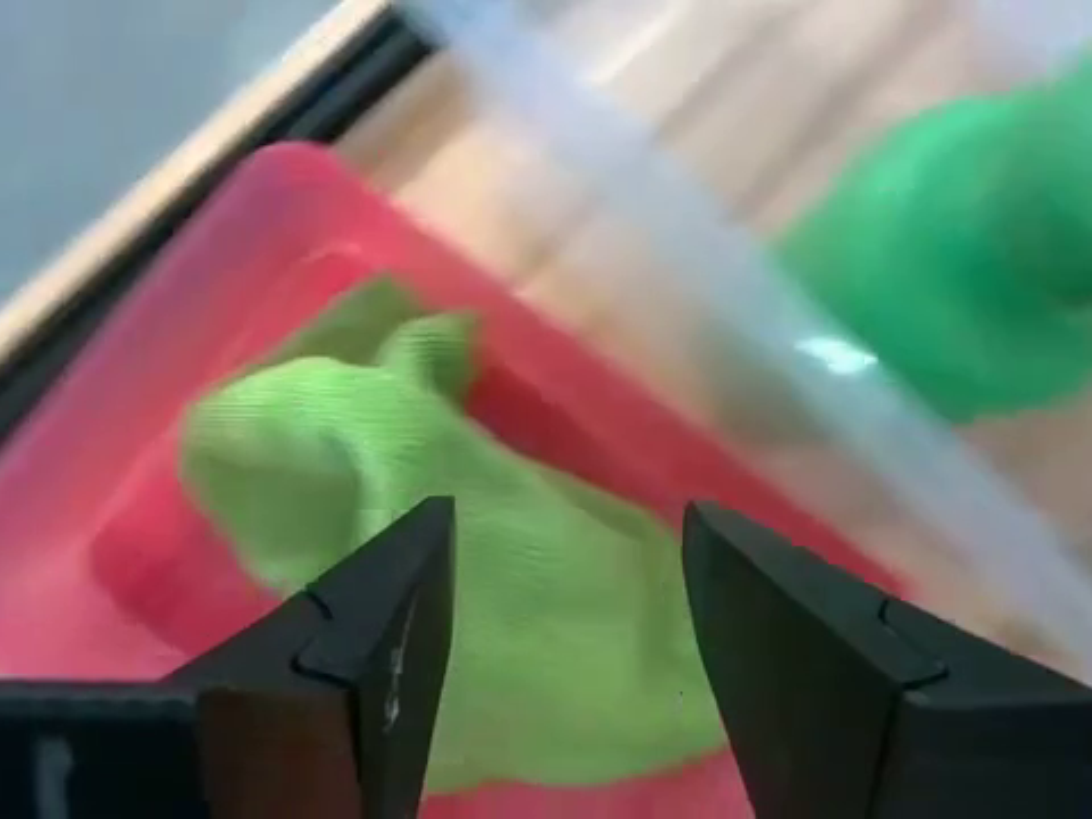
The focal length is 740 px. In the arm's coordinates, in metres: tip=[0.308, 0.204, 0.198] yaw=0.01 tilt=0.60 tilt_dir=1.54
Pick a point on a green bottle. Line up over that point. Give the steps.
Green bottle: pixel (1008, 249)
Spot straight below the gripper: (535, 573)
Offset right in the picture ≈ 0.079 m
Offset up in the picture ≈ 0.051 m
Picture right, in the arm's axes = (cos(yaw), sin(yaw)) = (cos(0.01), sin(0.01)) = (1.000, 0.010)
Picture up, in the arm's axes = (-sin(yaw), cos(yaw)) = (-0.010, 1.000)
Move = offset right × picture right + offset up × picture up = 0.079 × (1.000, 0.010) + 0.051 × (-0.010, 1.000) = (0.078, 0.052) m
Goal = tip + move = (0.308, 0.204) + (0.078, 0.052) = (0.386, 0.256) m
Length of the move = √(0.078² + 0.052²) = 0.094 m
Lined up before moving (within 0.02 m)? 0.094 ≥ 0.02, so no
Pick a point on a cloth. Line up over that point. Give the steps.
Cloth: pixel (335, 435)
Spot straight below the gripper: (535, 573)
Offset right in the picture ≈ -0.052 m
Offset up in the picture ≈ 0.034 m
Picture right, in the arm's axes = (cos(yaw), sin(yaw)) = (cos(0.01), sin(0.01)) = (1.000, 0.010)
Picture up, in the arm's axes = (-sin(yaw), cos(yaw)) = (-0.010, 1.000)
Move = offset right × picture right + offset up × picture up = -0.052 × (1.000, 0.010) + 0.034 × (-0.010, 1.000) = (-0.052, 0.033) m
Goal = tip + move = (0.308, 0.204) + (-0.052, 0.033) = (0.256, 0.237) m
Length of the move = √((-0.052)² + 0.033²) = 0.062 m
Lined up before moving (within 0.02 m)? 0.062 ≥ 0.02, so no
